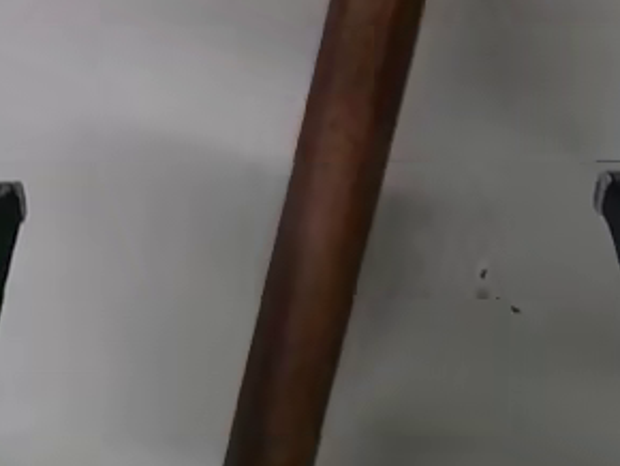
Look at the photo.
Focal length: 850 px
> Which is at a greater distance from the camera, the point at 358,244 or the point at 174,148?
the point at 174,148
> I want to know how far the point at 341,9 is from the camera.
about 10.7 cm
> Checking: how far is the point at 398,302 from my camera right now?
about 13.6 cm
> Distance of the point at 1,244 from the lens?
about 9.2 cm
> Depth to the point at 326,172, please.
about 10.7 cm
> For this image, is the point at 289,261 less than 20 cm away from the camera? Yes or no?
yes
